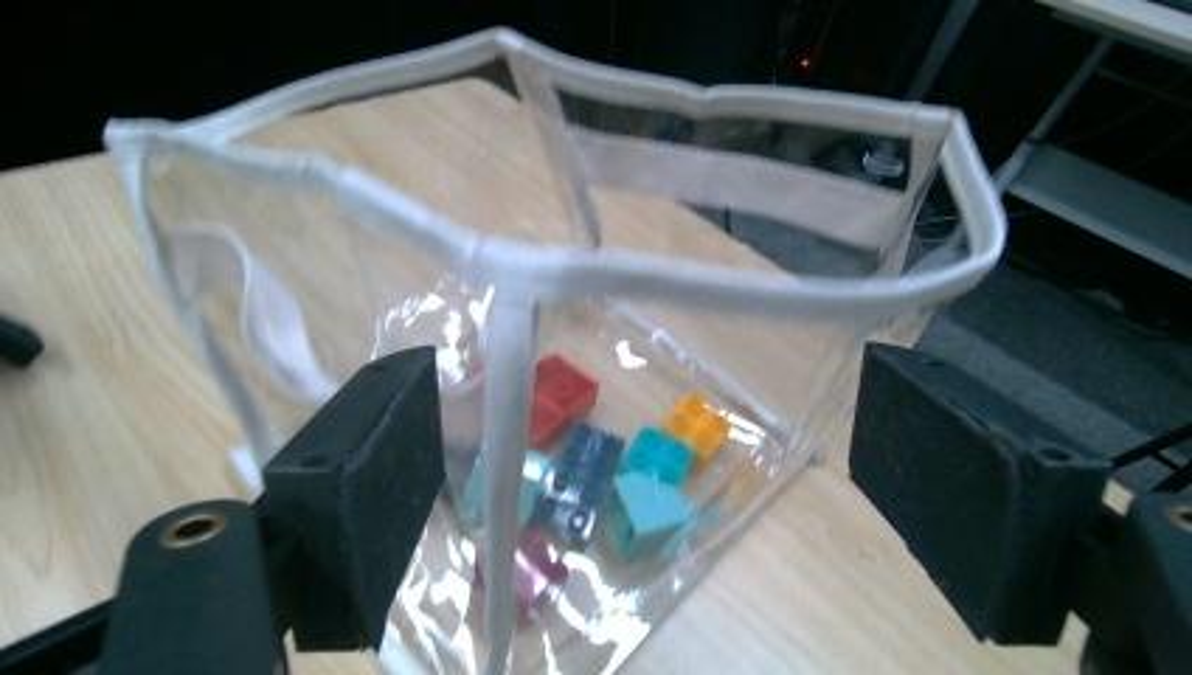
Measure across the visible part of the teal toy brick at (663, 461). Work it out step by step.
Real span ≈ 2.9 cm
Edges: (634, 447), (685, 472)
Span in pixels = √((685 − 634)² + (472 − 447)²) = 57 px
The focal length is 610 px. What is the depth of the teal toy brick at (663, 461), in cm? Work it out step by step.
Distance from the camera = focal length × real span / span in pixels = 610 × 2.9 / 57 = 31.0 cm
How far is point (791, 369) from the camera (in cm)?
41.3
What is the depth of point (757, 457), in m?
0.356
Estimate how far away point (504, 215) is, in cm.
48.4
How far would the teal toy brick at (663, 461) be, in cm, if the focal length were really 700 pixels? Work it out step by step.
Distance from the camera = focal length × real span / span in pixels = 700 × 2.9 / 57 = 35.6 cm
